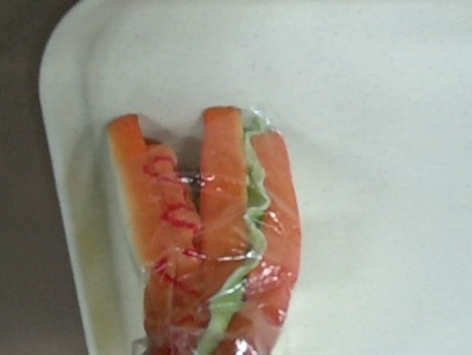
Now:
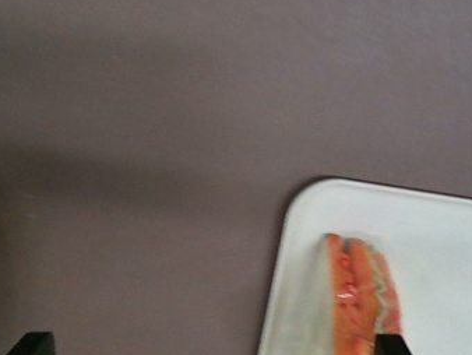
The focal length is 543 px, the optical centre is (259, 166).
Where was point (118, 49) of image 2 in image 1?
out of view
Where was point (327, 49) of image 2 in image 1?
out of view
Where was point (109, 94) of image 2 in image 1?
out of view
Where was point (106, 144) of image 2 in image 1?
out of view
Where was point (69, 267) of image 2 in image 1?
out of view
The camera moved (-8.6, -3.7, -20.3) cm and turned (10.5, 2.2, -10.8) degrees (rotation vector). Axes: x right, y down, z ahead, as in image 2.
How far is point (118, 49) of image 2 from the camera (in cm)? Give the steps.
In image 1: out of view, so can't triangulate
Estimated depth ≈ 34.3 cm
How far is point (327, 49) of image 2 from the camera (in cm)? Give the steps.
In image 1: out of view, so can't triangulate
Estimated depth ≈ 35.3 cm
